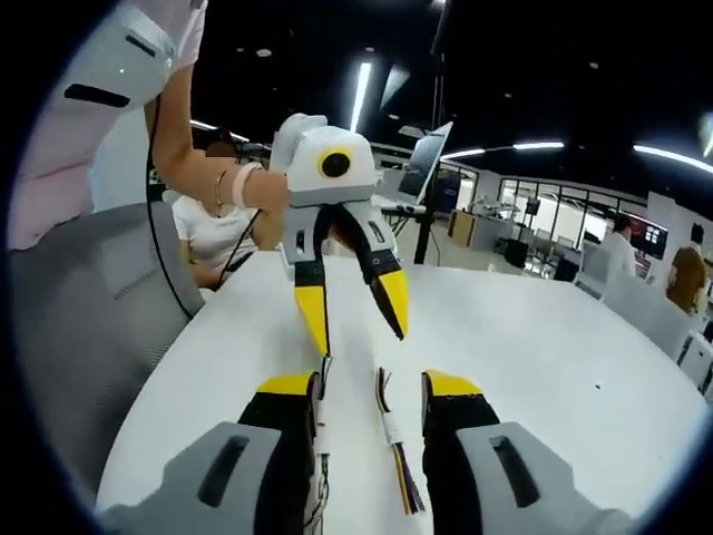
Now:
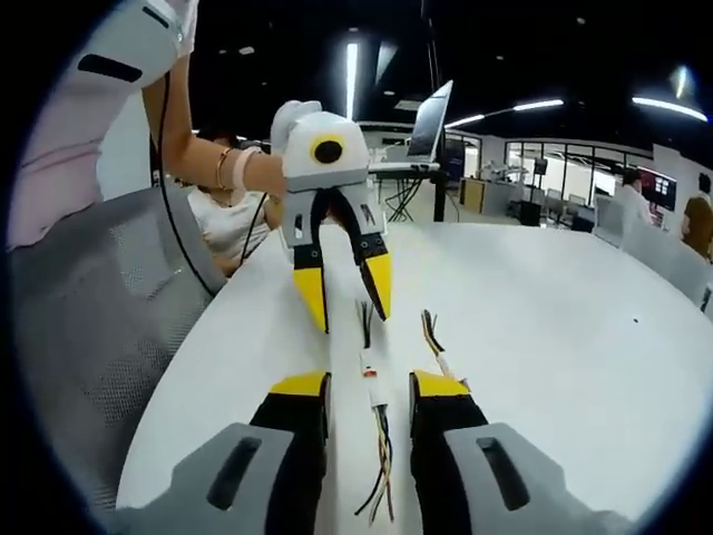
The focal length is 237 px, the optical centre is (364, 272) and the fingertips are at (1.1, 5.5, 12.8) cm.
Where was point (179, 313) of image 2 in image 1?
[157, 333]
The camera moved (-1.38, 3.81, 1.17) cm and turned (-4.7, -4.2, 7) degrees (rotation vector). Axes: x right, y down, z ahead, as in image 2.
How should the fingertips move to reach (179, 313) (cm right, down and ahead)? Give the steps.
Match in image 1: (157, 333)
Lens distortion: too large to triangulate
Depth ~ 20.8 cm
Right of the camera ~ -21.3 cm
Down from the camera ~ 4.8 cm
From the fingertips = (right, down, depth) - fingertips = (-21.3, 4.8, 20.8) - (1.1, 5.5, 12.8) = (-22.4, -0.7, 8.0) cm
Between the fingers? no
